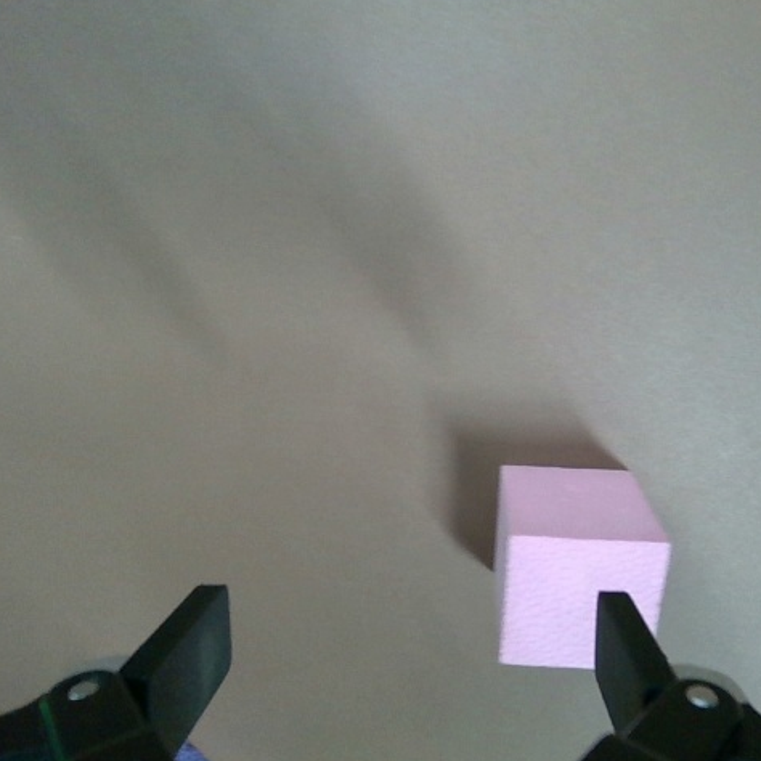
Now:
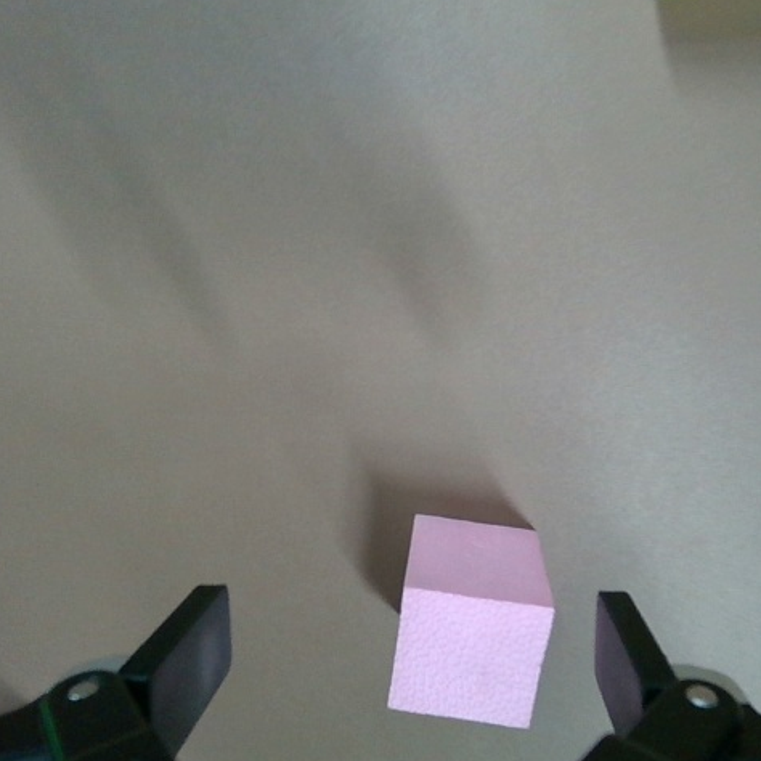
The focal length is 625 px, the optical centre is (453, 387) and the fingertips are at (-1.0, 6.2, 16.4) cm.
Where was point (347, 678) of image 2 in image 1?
[449, 638]
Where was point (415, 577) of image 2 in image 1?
[515, 525]
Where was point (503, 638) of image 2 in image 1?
[617, 579]
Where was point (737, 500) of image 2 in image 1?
out of view
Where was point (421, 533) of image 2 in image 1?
[511, 483]
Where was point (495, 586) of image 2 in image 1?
[601, 527]
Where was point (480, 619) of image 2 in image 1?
[591, 562]
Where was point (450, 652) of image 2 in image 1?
[562, 599]
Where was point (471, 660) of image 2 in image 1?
[584, 606]
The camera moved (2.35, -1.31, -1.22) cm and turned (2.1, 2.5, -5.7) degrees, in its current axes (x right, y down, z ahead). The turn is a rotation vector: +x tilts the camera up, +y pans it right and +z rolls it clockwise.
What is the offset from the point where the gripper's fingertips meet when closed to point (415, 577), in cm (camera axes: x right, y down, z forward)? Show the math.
Same point in image 1: (515, 525)
Lens distortion: small
Corrected for the turn = (515, 525) rotated by (-2.1, -2.5, 5.7) degrees = (473, 553)
Shift in x = 473 - 415 = 58 px
Pixels from centre = 473 - 453 = 20 px
Depth = (focal length * move right - pixels from centre * move ahead) / shift = (625 * 2.35 - 20 * (-1.22)) / 58 = (1468.75 - (-24.4)) / 58 = 1493.15 / 58 = 25.7 cm
Right of the camera = (x - centre x) * depth / focal length = (415 - 453) * 25.7 / 625 = -1.6 cm
Down from the camera = (y - centre y) * depth / focal length = (577 - 387) * 25.7 / 625 = 7.8 cm
From the fingertips = (right, down, depth) - fingertips = (-1.6, 7.8, 25.7) - (-1.0, 6.2, 16.4) = (-0.6, 1.6, 9.3) cm
If I closed now, would that point be between the fingertips? no
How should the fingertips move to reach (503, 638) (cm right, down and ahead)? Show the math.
Same point in image 1: (617, 579)
Lens distortion: small
Corrected for the turn = (617, 579) rotated by (-2.1, -2.5, 5.7) degrees = (569, 616)
Shift in x = 569 - 503 = 66 px
Pixels from centre = 569 - 453 = 116 px
Depth = (focal length * move right - pixels from centre * move ahead) / shift = (625 * 2.35 - 116 * (-1.22)) / 66 = (1468.75 - (-141.52)) / 66 = 1610.27 / 66 = 24.4 cm
Right of the camera = (x - centre x) * depth / focal length = (503 - 453) * 24.4 / 625 = 2.0 cm
Down from the camera = (y - centre y) * depth / focal length = (638 - 387) * 24.4 / 625 = 9.8 cm
From the fingertips = (right, down, depth) - fingertips = (2.0, 9.8, 24.4) - (-1.0, 6.2, 16.4) = (3.0, 3.6, 8.0) cm
If I closed now, would that point be between the fingertips? no
